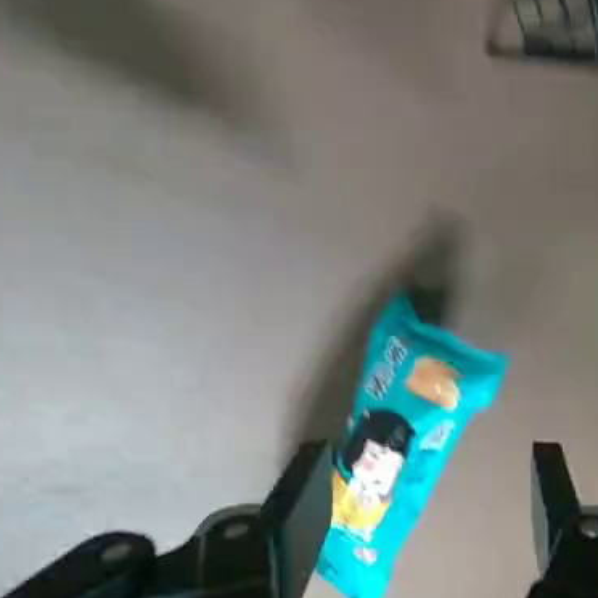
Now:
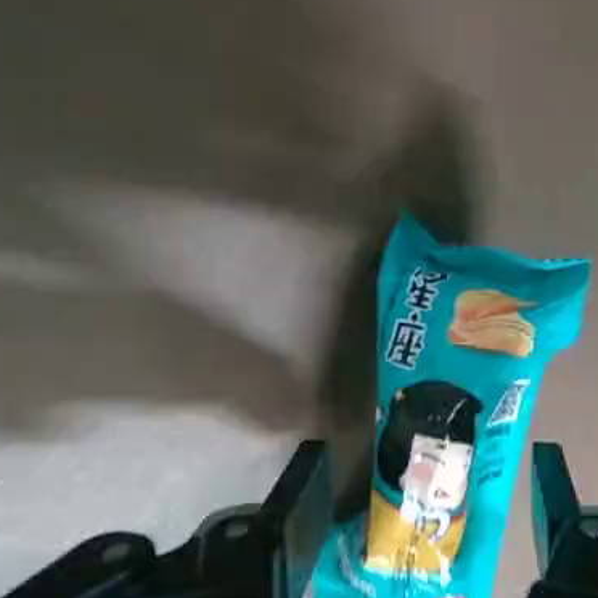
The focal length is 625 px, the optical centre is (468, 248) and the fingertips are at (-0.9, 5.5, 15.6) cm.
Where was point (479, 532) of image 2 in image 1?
[399, 513]
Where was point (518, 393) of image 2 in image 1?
[445, 431]
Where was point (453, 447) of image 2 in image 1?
[391, 454]
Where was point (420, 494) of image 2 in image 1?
[363, 479]
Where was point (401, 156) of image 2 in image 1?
[409, 257]
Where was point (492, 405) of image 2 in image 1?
[423, 435]
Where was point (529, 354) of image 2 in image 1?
[454, 408]
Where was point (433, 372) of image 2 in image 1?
[391, 404]
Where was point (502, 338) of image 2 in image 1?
[439, 393]
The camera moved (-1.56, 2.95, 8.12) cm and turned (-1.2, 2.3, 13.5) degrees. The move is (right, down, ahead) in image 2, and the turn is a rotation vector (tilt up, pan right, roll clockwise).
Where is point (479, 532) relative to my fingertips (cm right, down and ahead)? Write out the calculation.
Same point in image 1: (399, 513)
Lens distortion: small
Without the rotation = (399, 513) rotated by (1.2, -2.3, -13.5) degrees = (436, 510)
Disparity in x = 436 - 479 = -43 px
Pixels from centre = 436 - 468 = -32 px
Depth = (focal length · move right - pixels from centre · move ahead) / disparity = (625 · (-1.56) - (-32) · 8.12) / (-43) = (-975 - (-259.84)) / (-43) = -715.16 / (-43) = 16.6 cm
Right of the camera = (x - centre x) · depth / focal length = (479 - 468) · 16.6 / 625 = 0.3 cm
Down from the camera = (y - centre y) · depth / focal length = (532 - 248) · 16.6 / 625 = 7.5 cm
Offset = (right, down, depth) - fingertips = (0.3, 7.5, 16.6) - (-0.9, 5.5, 15.6) = (1.2, 2.0, 1.0) cm
Between the fingers? no
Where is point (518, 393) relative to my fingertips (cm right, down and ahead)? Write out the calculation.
Same point in image 1: (445, 431)
Lens distortion: small
Without the rotation = (445, 431) rotated by (1.2, -2.3, -13.5) degrees = (462, 420)
Disparity in x = 462 - 518 = -56 px
Pixels from centre = 462 - 468 = -6 px
Depth = (focal length · move right - pixels from centre · move ahead) / disparity = (625 · (-1.56) - (-6) · 8.12) / (-56) = (-975 - (-48.72)) / (-56) = -926.28 / (-56) = 16.5 cm
Right of the camera = (x - centre x) · depth / focal length = (518 - 468) · 16.5 / 625 = 1.3 cm
Down from the camera = (y - centre y) · depth / focal length = (393 - 248) · 16.5 / 625 = 3.8 cm
Offset = (right, down, depth) - fingertips = (1.3, 3.8, 16.5) - (-0.9, 5.5, 15.6) = (2.2, -1.7, 0.9) cm
Between the fingers? maybe
